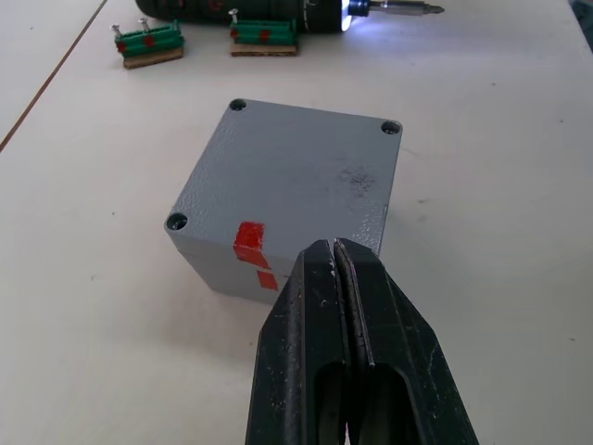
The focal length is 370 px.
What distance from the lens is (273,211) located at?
5.14 inches

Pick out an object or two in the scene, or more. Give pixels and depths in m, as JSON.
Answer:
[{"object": "lid", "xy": [296, 171], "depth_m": 0.140}]

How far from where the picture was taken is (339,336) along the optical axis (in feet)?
0.203

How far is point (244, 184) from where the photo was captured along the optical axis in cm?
13.8

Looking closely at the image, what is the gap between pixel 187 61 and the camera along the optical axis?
0.894 feet

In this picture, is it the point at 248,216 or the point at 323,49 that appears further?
the point at 323,49

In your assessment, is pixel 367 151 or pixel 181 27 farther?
pixel 181 27

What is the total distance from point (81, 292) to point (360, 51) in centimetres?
24.1

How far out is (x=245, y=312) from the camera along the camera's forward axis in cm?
16.9

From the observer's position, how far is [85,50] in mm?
291

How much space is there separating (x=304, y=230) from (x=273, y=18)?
8.09 inches

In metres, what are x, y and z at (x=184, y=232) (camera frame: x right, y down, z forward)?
(-0.039, 0.004, 0.128)

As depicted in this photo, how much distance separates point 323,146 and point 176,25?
0.190m

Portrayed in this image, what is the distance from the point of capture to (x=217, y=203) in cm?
13.4

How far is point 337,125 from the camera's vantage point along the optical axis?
0.499ft

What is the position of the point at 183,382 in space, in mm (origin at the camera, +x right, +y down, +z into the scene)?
(-48, 69, 155)

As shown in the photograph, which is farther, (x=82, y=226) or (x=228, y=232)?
(x=82, y=226)

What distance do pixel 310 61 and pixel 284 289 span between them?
0.230m
